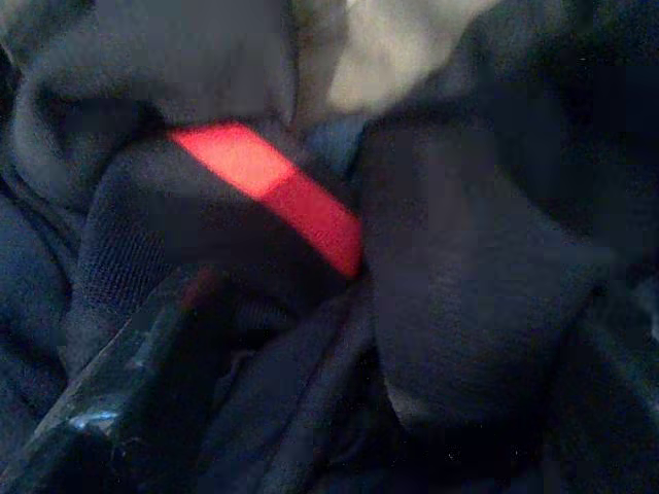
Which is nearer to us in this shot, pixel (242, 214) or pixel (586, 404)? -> Closer: pixel (586, 404)
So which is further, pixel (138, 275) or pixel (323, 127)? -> The farther one is pixel (323, 127).
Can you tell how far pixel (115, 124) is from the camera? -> 9.6 centimetres.
